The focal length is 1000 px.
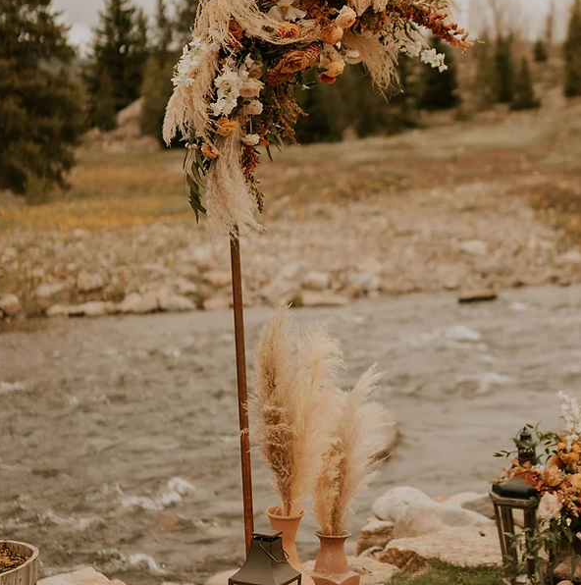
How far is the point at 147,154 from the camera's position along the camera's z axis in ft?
20.0

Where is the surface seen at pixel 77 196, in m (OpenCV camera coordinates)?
(-1.21, -0.55, 5.79)

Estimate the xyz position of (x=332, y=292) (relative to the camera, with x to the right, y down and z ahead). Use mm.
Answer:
(275, -4, 6563)

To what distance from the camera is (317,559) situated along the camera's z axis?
3421 millimetres

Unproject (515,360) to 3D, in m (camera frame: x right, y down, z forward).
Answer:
(1.55, 0.47, 6.81)

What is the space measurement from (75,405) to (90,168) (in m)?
1.36

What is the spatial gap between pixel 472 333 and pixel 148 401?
2.27m

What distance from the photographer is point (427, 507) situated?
17.9 feet

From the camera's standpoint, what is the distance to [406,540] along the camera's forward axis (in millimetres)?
4836

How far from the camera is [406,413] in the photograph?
651 cm

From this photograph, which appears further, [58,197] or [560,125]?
[560,125]

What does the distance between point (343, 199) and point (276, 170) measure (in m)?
0.49

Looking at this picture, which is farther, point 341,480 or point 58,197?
point 58,197

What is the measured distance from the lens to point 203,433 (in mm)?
5918

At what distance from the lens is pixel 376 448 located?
338cm

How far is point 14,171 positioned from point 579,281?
3.90 m

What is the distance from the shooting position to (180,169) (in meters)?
6.29

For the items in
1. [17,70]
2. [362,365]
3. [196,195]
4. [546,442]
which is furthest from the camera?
[362,365]

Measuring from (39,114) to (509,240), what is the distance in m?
3.30

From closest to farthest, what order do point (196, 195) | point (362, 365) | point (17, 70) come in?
point (196, 195), point (17, 70), point (362, 365)

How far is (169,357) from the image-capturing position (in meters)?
5.98

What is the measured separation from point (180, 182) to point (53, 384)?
1.51 meters

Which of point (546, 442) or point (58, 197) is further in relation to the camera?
point (58, 197)
